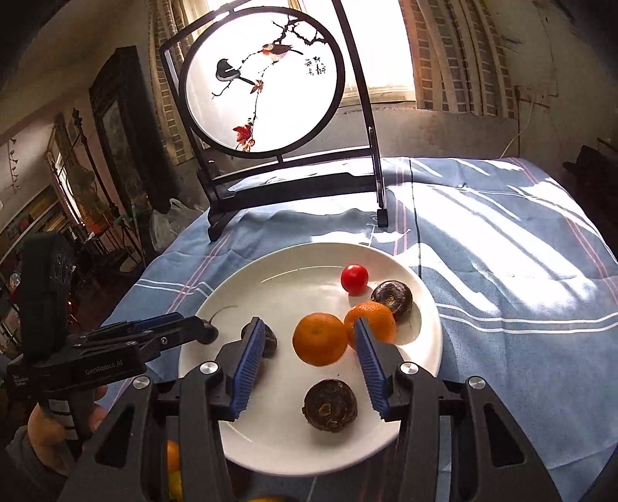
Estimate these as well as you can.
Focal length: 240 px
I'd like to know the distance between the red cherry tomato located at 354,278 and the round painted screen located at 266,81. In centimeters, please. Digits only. 35.2
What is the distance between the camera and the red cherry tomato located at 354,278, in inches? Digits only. 9.6
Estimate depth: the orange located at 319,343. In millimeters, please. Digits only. 159
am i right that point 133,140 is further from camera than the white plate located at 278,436 yes
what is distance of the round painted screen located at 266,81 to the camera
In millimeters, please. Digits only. 312
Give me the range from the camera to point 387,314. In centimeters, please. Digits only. 18.3
